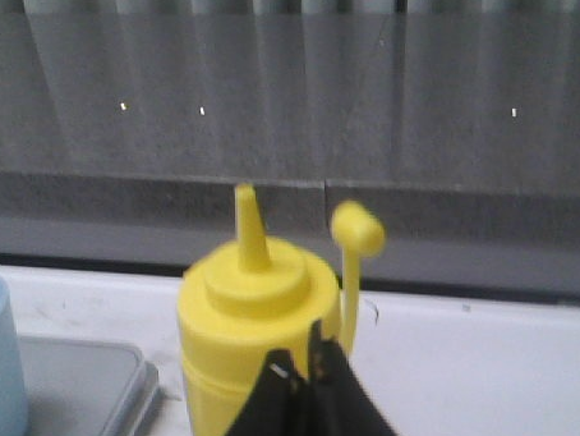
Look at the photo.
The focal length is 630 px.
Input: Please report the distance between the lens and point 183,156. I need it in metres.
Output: 0.528
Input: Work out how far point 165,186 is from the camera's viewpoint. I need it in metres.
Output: 0.492
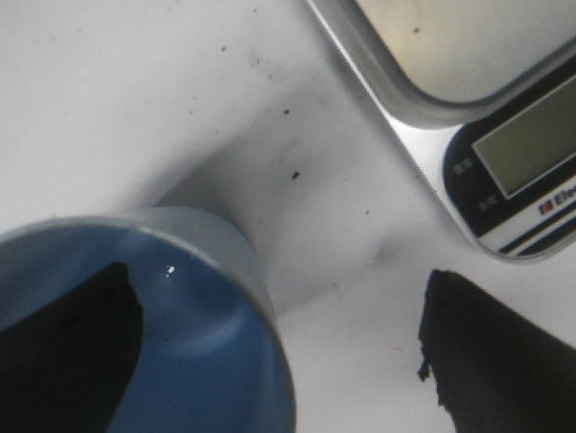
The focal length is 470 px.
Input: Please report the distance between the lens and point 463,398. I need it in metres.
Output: 0.096
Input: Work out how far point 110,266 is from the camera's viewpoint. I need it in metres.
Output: 0.104
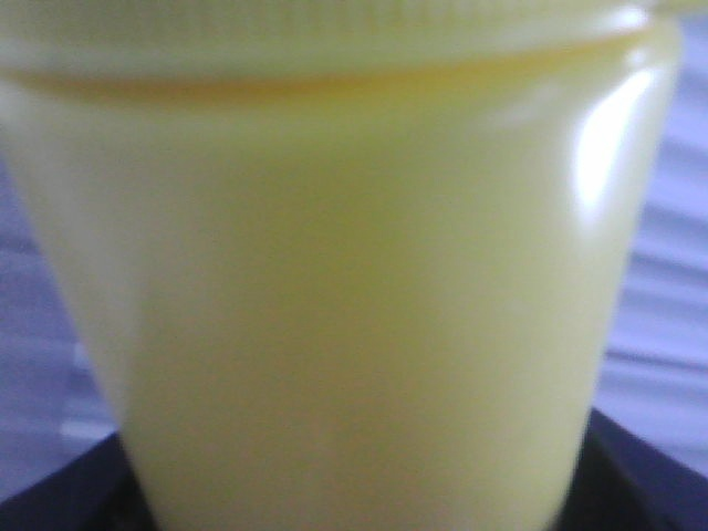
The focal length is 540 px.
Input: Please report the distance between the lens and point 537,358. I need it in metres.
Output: 0.107
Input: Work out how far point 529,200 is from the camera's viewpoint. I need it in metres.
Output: 0.124
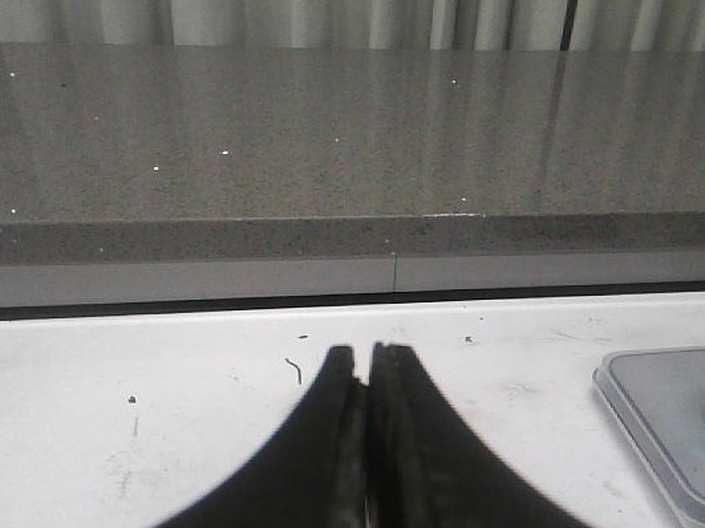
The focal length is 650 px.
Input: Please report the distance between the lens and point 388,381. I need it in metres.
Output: 0.105
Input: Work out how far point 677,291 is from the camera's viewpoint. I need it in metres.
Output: 0.650
